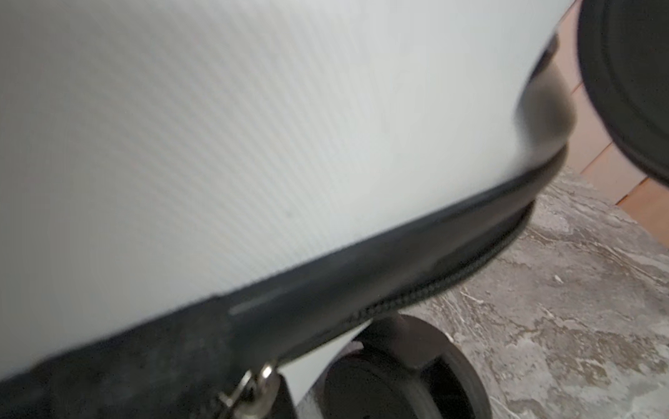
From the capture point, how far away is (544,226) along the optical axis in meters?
0.425

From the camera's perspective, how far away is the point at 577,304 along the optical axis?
36.8 centimetres

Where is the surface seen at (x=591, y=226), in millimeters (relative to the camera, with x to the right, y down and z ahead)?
(241, 12, 464)

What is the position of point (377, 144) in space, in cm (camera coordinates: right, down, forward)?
(0.6, -1.0, 7.0)

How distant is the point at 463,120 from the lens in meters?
0.084

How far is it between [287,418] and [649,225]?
2.022ft

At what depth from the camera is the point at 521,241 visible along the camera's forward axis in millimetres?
392

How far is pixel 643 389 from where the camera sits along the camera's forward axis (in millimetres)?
337

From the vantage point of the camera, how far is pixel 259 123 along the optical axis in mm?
52

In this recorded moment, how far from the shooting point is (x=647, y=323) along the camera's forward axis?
392 mm

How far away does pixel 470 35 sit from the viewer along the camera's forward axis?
6.9 cm

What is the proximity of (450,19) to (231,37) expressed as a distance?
35 mm

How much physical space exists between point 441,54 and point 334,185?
0.025 metres

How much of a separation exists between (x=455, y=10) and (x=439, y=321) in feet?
0.817

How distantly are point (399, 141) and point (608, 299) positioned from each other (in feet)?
1.260

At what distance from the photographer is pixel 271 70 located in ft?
0.159

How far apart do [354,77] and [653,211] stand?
0.626 metres

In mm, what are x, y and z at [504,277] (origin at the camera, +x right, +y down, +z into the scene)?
(121, 45, 349)
